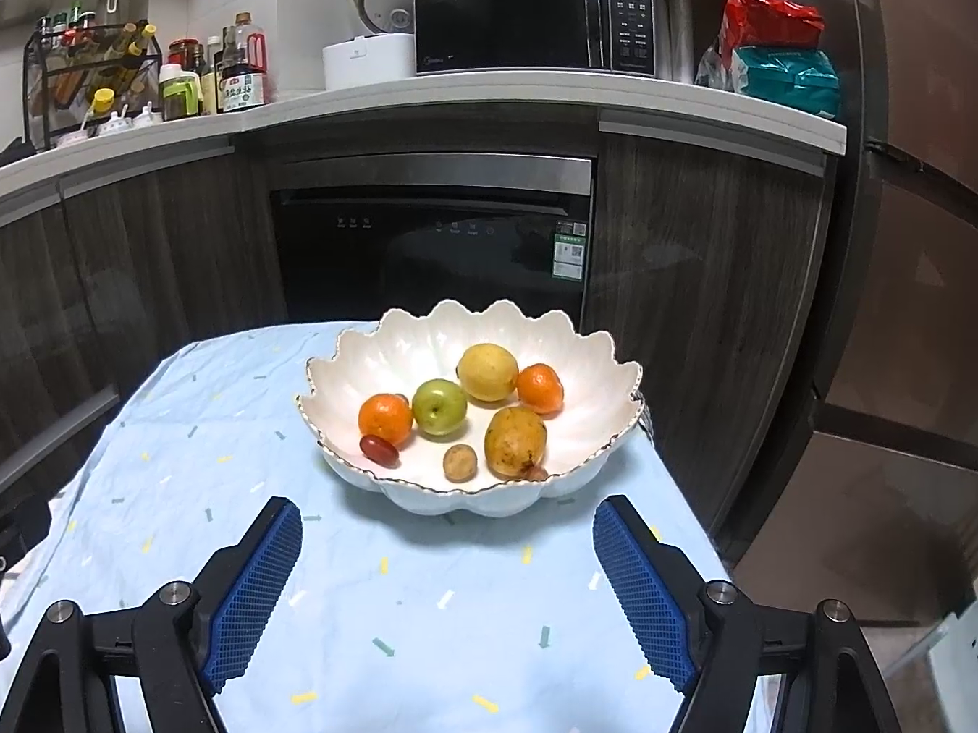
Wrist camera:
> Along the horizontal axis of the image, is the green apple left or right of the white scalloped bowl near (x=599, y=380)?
Left
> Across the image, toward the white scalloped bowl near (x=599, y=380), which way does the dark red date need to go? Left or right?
Right
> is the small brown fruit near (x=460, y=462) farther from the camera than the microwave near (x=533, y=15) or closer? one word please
Closer
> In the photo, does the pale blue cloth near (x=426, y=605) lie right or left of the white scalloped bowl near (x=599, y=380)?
Left
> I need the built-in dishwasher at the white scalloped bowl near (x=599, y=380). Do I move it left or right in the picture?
Right
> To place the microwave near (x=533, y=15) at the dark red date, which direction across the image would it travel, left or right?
Left
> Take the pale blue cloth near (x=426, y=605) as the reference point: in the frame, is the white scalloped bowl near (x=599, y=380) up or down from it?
Up
